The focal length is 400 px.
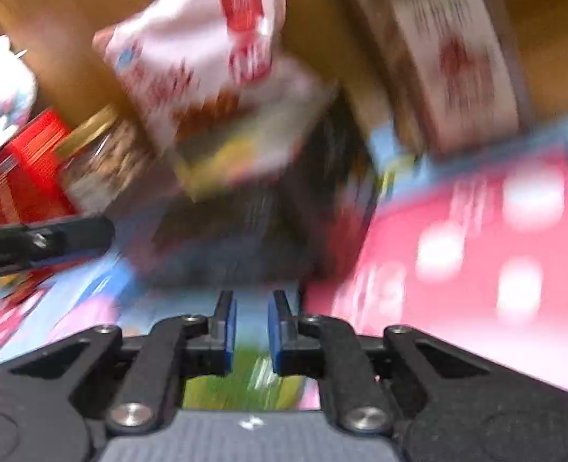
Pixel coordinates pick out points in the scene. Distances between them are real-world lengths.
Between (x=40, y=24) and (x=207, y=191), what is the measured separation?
1.389 feet

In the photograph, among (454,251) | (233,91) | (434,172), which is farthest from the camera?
(233,91)

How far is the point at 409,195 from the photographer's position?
10.69 inches

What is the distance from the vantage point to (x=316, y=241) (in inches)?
8.65

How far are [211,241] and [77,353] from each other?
0.174 metres

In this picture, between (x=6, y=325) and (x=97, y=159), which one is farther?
(x=6, y=325)

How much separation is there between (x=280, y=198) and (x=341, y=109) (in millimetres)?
95

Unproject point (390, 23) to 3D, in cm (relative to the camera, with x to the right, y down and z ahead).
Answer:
(6.9, -12.7, 21.8)

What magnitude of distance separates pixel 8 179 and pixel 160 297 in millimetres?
289

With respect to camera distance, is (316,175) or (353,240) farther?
(353,240)

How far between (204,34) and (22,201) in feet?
1.053

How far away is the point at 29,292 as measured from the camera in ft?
1.673

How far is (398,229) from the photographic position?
0.249 meters

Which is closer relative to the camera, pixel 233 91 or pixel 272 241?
pixel 272 241

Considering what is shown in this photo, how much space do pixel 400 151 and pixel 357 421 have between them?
0.980ft

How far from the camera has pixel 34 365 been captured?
0.067 metres

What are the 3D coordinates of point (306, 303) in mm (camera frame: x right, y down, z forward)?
(14, 44, 240)

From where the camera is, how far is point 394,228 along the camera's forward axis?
0.826 ft

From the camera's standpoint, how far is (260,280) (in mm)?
258

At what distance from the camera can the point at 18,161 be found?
40.2cm

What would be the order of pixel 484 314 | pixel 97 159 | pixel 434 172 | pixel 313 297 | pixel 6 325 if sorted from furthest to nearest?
1. pixel 6 325
2. pixel 97 159
3. pixel 434 172
4. pixel 313 297
5. pixel 484 314

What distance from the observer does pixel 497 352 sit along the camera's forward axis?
15.1cm

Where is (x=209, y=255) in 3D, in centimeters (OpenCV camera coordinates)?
(-4.9, 1.6, 26.1)
